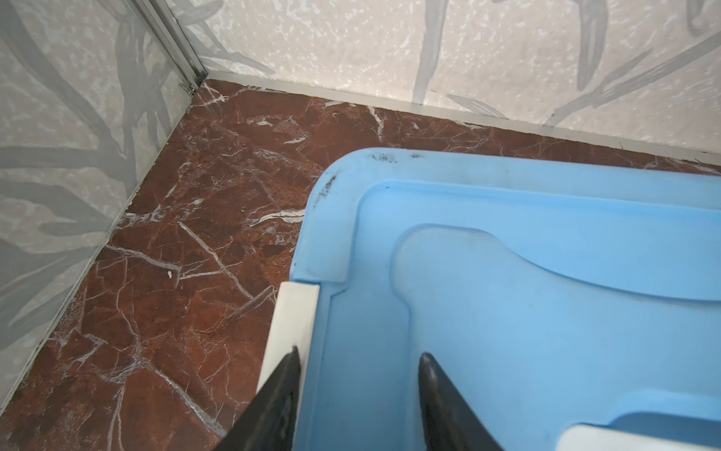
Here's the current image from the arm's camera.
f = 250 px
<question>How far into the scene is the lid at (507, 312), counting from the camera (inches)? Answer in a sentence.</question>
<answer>Measured from the camera, the lid at (507, 312) is 4 in away.</answer>
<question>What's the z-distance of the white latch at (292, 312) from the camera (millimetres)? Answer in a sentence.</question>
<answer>The distance between the lens and the white latch at (292, 312) is 101 mm.</answer>
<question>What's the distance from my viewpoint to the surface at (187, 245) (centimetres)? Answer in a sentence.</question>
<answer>In this image, the depth of the surface at (187, 245) is roughly 31 cm.</answer>
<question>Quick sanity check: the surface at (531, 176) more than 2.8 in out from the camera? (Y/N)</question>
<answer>Y.</answer>
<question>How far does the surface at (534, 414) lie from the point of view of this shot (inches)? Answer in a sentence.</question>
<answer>The estimated depth of the surface at (534, 414) from the camera is 4 in.</answer>
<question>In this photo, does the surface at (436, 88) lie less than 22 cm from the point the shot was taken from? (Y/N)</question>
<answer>N.</answer>
